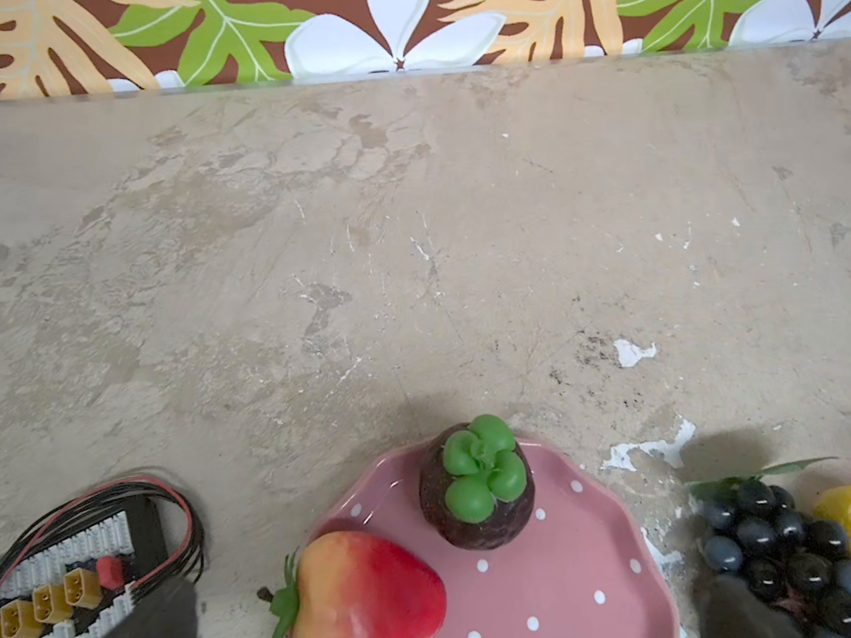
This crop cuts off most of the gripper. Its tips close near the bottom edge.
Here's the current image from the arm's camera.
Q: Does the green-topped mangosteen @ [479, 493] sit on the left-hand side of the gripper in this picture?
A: No
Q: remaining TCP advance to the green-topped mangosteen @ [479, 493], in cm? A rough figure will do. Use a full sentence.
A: The remaining forward travel before the fingers are even with the green-topped mangosteen @ [479, 493] is 12 cm.
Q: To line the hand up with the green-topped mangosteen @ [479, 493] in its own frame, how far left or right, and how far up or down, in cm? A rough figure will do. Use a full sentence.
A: In the gripper frame, pointing the fingers straight at the green-topped mangosteen @ [479, 493] calls for a shift of 1 cm right and 9 cm down.
